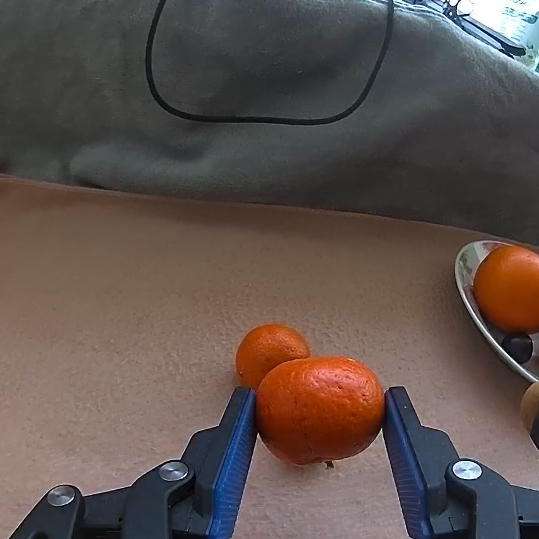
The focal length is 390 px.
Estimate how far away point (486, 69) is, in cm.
24.8
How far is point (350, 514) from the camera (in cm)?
15.5
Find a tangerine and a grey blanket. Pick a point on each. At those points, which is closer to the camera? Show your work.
Tangerine: pixel (319, 406), depth ≈ 10.2 cm
Grey blanket: pixel (459, 135), depth ≈ 27.6 cm
Depths: 10.2 < 27.6
Closer: tangerine
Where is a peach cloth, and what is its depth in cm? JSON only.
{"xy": [45, 337], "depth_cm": 17.1}
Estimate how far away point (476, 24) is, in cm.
30.9
